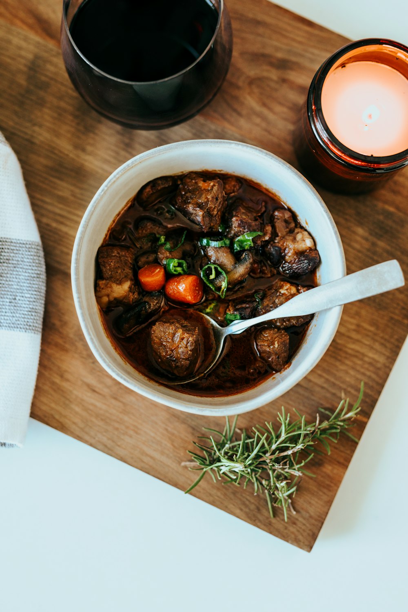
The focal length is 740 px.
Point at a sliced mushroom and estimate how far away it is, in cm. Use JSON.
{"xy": [139, 313], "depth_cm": 43.8}
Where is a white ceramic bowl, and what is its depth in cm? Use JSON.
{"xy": [227, 164], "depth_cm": 43.1}
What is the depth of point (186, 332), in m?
0.42
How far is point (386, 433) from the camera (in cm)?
51.5
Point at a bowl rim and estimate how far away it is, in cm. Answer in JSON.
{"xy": [188, 398], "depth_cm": 42.3}
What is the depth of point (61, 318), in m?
0.47
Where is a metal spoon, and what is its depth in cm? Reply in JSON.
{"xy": [314, 301], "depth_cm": 39.7}
